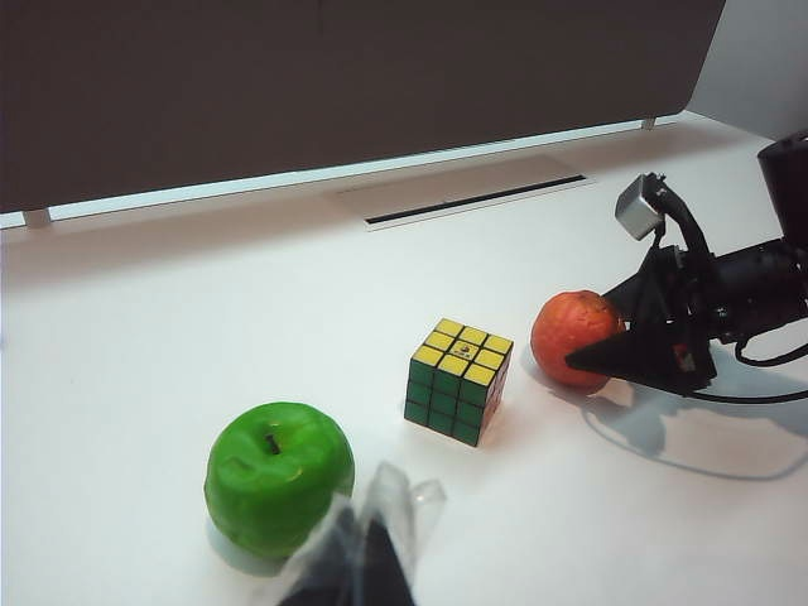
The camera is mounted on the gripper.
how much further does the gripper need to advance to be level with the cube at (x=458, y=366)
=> around 9.9 in
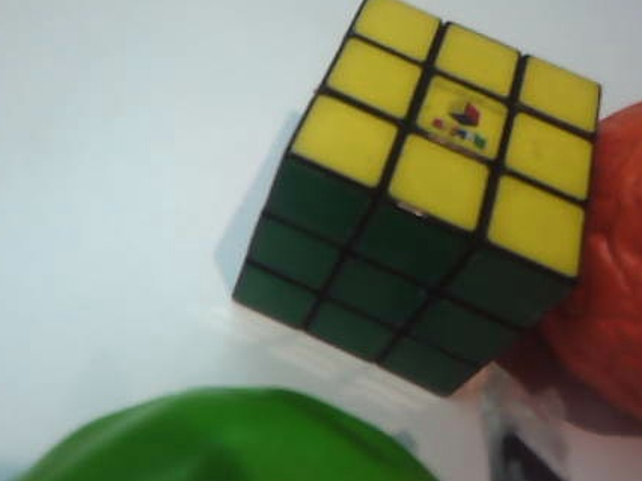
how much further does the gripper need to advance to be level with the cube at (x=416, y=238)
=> around 1.5 in
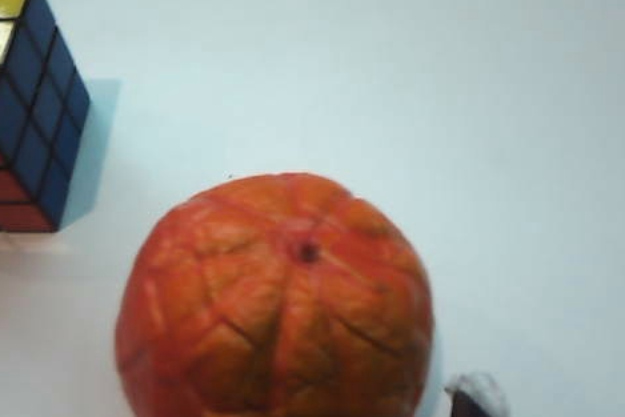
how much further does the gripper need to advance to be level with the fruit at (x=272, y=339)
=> around 0.5 in
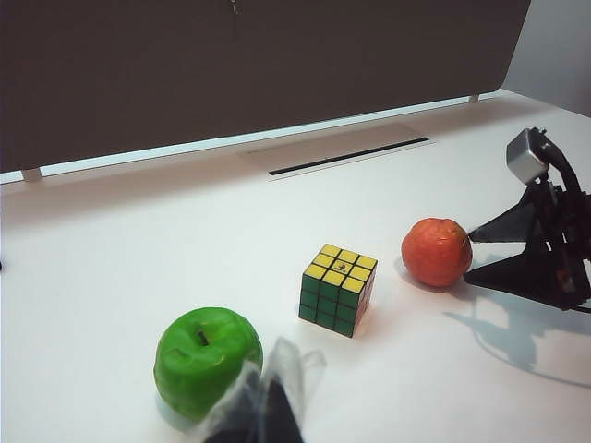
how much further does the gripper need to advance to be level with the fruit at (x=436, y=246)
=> around 12.3 in
